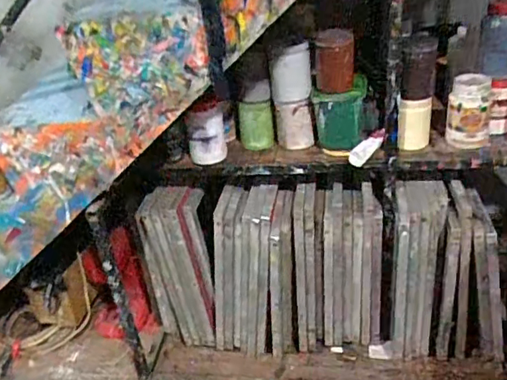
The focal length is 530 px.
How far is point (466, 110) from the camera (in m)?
1.24
